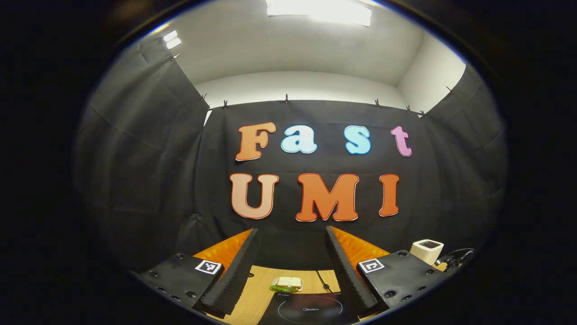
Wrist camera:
Seen from the camera, the point at (299, 108) lies at a depth of 46.6 inches.
From the lens, the point at (277, 214) is about 31.5 inches away.
From the viewpoint of this photo, the point at (363, 66) is 78.8 inches away.
